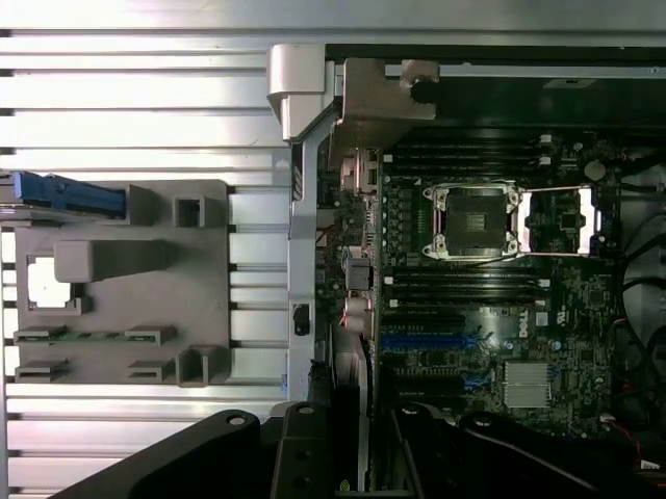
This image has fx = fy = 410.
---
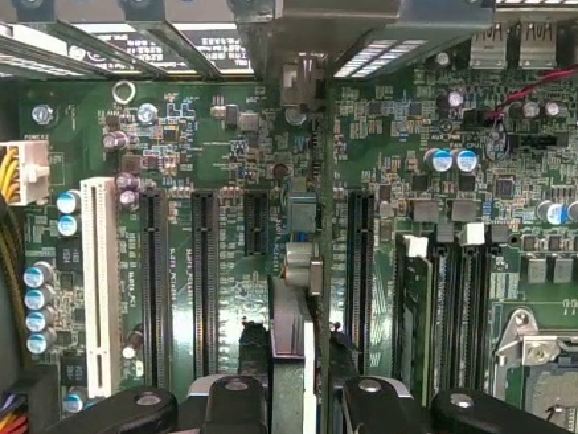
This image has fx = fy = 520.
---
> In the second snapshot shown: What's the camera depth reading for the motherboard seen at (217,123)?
Roughly 8.0 inches.
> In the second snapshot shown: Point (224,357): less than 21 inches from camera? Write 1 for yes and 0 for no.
1
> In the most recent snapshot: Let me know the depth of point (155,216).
8.0 inches or so.
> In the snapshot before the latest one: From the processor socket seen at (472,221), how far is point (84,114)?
It's about 16.1 inches.
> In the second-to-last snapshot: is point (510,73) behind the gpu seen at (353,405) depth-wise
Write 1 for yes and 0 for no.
1
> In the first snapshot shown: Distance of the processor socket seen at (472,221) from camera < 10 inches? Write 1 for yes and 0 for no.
0
